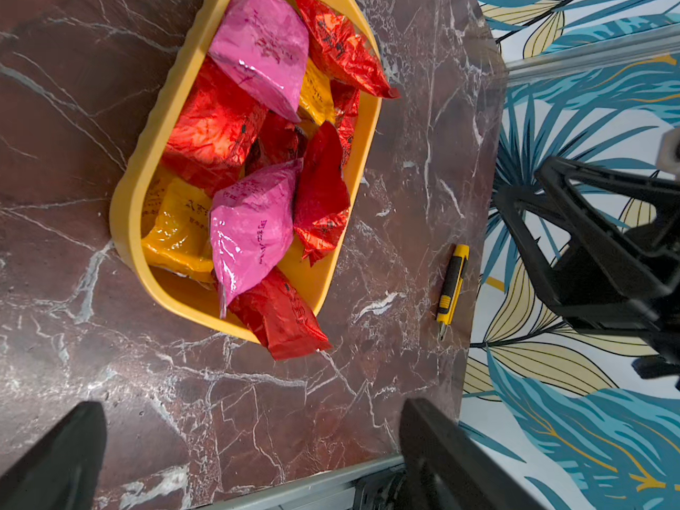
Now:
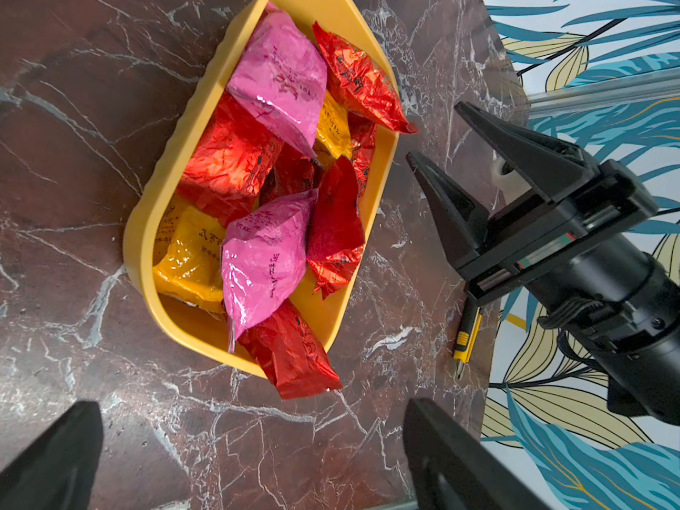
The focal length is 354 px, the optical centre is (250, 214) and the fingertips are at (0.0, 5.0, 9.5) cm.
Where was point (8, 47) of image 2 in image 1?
out of view
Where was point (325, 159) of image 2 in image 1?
[308, 127]
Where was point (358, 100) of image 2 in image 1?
[341, 66]
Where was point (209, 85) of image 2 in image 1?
[190, 53]
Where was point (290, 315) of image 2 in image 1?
[279, 282]
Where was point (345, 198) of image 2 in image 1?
[330, 164]
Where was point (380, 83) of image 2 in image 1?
[361, 48]
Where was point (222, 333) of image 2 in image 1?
[213, 301]
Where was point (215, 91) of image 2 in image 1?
[196, 58]
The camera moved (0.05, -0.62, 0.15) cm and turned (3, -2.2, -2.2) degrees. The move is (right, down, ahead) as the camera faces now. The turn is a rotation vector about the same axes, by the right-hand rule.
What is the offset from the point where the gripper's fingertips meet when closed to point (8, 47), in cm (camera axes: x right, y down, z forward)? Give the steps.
Match in image 1: out of view, so can't triangulate
Depth by eye ~ 18.4 cm
Right of the camera ~ -12.6 cm
Down from the camera ~ -8.2 cm
From the fingertips = (right, down, depth) - fingertips = (-12.6, -8.2, 18.4) - (0.0, 5.0, 9.5) = (-12.6, -13.2, 8.9) cm
If I closed now, would that point be between the fingertips? no
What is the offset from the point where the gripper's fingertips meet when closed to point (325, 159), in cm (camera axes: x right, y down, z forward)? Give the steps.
Match in image 1: (308, 127)
Lens distortion: small, but non-square pixels can throw off triangulation
Depth by eye ~ 25.2 cm
Right of the camera ~ 5.3 cm
Down from the camera ~ -3.7 cm
From the fingertips = (right, down, depth) - fingertips = (5.3, -3.7, 25.2) - (0.0, 5.0, 9.5) = (5.3, -8.7, 15.7) cm
If I closed now, would that point be between the fingertips? no
